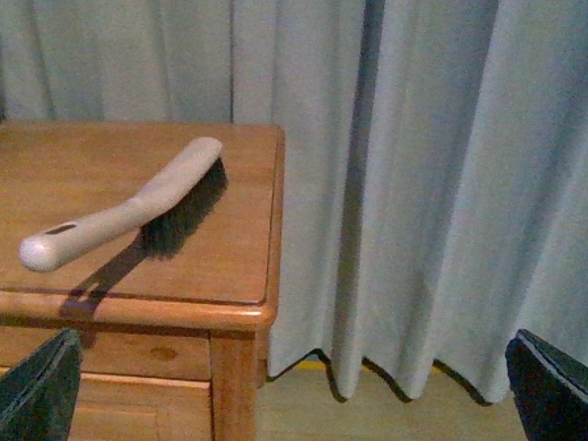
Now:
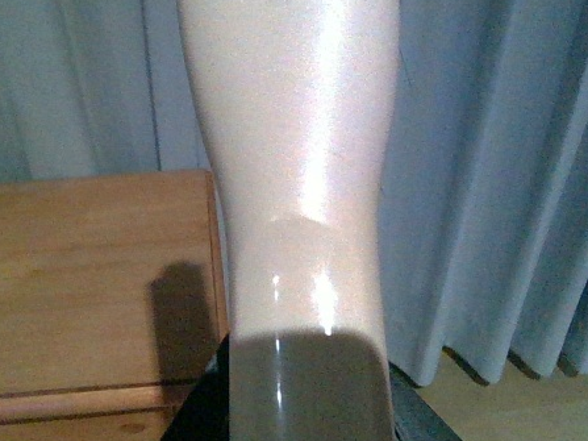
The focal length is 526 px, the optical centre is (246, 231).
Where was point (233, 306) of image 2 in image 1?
moved
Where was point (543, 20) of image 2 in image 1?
out of view
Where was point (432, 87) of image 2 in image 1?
[541, 49]
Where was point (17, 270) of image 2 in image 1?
[73, 190]
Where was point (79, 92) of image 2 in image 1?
[159, 30]
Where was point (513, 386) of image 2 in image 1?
out of view
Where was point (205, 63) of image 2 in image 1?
moved
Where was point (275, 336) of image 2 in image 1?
moved
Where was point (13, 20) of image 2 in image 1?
out of view
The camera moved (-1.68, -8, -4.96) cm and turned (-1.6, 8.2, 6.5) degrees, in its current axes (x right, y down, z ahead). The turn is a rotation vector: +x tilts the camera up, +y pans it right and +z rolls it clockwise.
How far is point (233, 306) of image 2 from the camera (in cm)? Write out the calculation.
In image 1: it moved, so can't triangulate
Depth ≈ 7.8 cm
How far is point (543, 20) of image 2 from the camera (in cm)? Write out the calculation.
In image 1: out of view, so can't triangulate
Depth ≈ 68.7 cm
